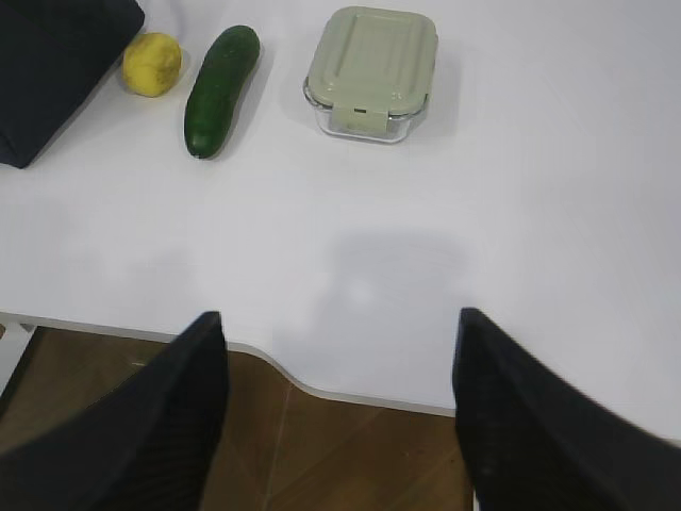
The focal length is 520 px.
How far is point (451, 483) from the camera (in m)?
1.044
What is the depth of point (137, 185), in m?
0.443
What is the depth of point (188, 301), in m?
0.380
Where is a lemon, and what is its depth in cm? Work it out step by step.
Pixel: (152, 59)
Endpoints: (152, 33), (152, 96)
Span in the image = 96 - 33 = 63 px
True span ≈ 5.8 cm
Distance from the camera = focal length · true span / span in the image = 520 · 5.8 / 63 = 47.9 cm
